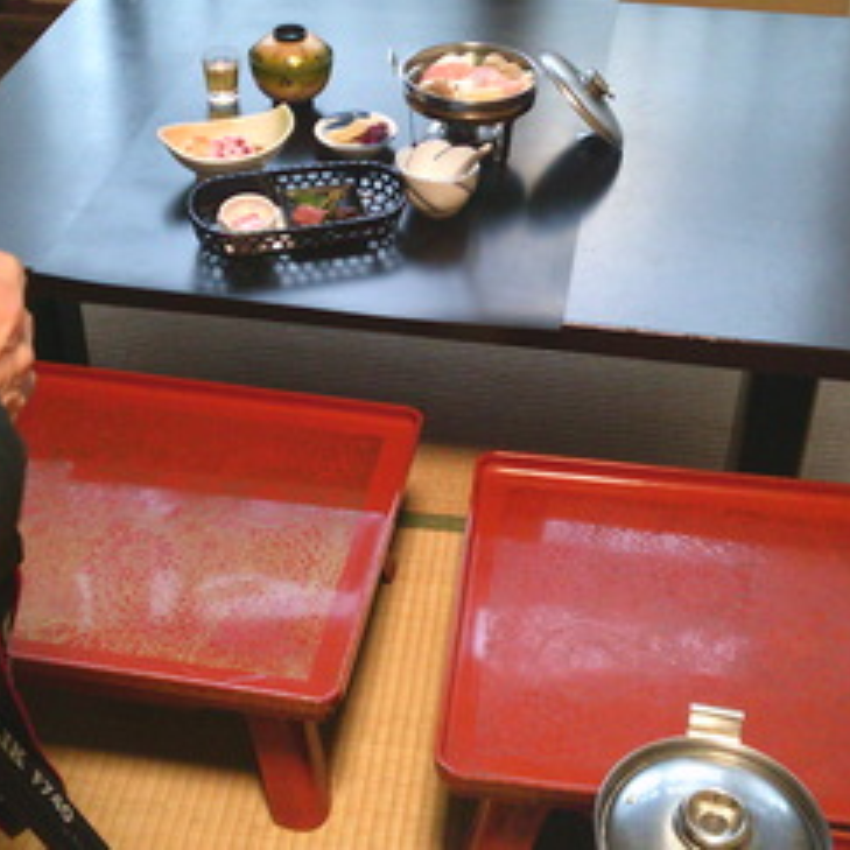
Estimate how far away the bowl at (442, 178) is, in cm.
165.4
